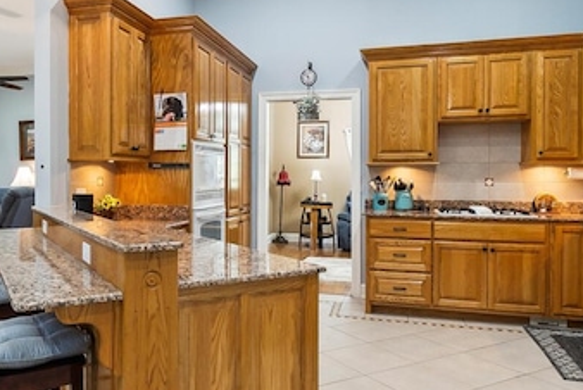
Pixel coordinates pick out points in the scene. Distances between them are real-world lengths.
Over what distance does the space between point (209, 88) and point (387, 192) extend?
213 centimetres

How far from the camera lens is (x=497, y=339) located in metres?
4.29

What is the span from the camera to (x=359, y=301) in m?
5.34

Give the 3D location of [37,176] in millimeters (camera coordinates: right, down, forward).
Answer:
(-1794, -127, 3387)

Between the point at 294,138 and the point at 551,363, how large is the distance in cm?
649

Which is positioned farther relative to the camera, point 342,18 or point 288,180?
point 288,180

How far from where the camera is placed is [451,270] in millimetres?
4697

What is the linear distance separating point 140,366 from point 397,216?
139 inches

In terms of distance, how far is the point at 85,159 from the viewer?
345 cm

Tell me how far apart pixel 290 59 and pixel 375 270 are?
2425 mm

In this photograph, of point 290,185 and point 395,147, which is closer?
point 395,147

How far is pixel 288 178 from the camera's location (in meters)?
9.34

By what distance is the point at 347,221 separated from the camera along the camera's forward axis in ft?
26.8

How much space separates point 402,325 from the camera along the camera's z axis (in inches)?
180

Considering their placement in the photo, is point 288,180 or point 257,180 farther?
point 288,180

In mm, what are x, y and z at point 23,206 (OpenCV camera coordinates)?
(-3223, 137, 5768)

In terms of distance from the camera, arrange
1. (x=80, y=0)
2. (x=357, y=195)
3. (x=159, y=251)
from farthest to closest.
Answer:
(x=357, y=195) > (x=80, y=0) > (x=159, y=251)

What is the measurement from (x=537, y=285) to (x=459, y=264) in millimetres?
600

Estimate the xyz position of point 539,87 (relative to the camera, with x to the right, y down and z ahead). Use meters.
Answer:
(2.14, -0.97, 4.83)

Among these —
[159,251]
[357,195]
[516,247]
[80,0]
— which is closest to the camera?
[159,251]

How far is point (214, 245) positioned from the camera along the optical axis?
241 cm

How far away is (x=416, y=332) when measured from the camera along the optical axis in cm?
440

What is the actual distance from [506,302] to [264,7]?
377cm
